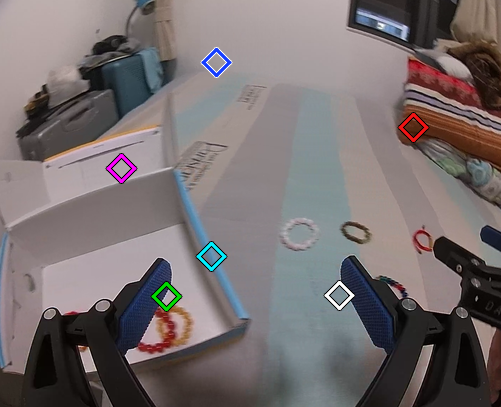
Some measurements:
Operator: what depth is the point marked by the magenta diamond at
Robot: 45.6cm.
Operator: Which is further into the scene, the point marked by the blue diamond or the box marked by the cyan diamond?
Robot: The point marked by the blue diamond.
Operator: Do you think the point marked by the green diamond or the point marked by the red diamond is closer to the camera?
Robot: The point marked by the green diamond.
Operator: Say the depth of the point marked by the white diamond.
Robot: 29.4cm.
